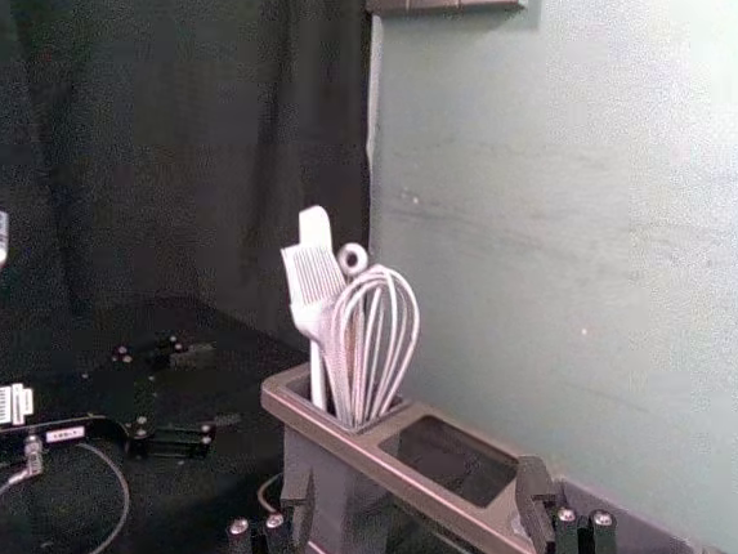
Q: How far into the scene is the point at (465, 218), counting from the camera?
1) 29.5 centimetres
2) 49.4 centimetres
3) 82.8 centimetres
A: 3)
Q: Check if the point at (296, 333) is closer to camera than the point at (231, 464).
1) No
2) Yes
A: 1)
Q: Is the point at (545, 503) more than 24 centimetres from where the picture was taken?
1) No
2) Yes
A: 1)
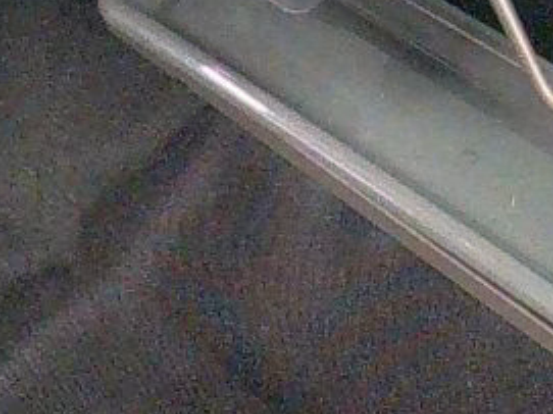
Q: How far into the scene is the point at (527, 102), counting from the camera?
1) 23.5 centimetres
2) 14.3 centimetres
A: 1)
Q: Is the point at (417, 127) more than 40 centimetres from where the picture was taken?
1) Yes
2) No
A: 2)
